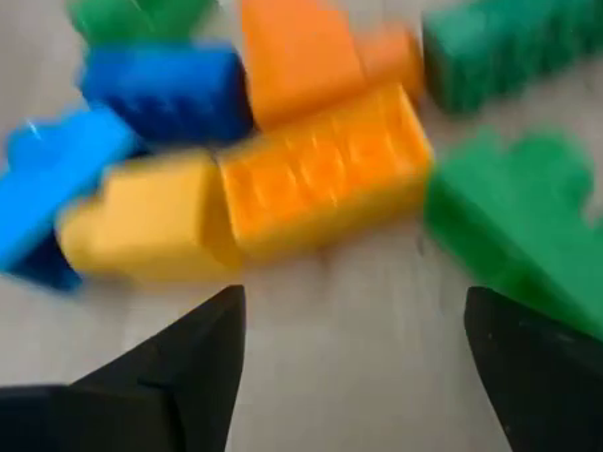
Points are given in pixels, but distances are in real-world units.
Q: how far away is pixel x=429, y=178 from pixel x=159, y=23
A rough figure will do.
A: 15 cm
Q: How far off is pixel x=577, y=253 from pixel x=569, y=53? A rough figure will do.
A: 8 cm
Q: Report the depth value at pixel x=463, y=184. A rough figure will do.
A: 11 cm
Q: Is it pixel x=569, y=53 or pixel x=159, y=23 that's closer to the camera?
A: pixel x=569, y=53
Q: Measure the straight-line distance from pixel x=463, y=184 to pixel x=156, y=423. A rough figure will do.
A: 9 cm
Q: Is pixel x=429, y=178 at a shallower depth than pixel x=577, y=253? Answer yes or no.
A: no
Q: Depth reading at pixel x=345, y=271? A rough figure will do.
A: 14 cm
Q: So how far away from us is pixel x=156, y=423 in this picture? A rough figure will do.
A: 6 cm
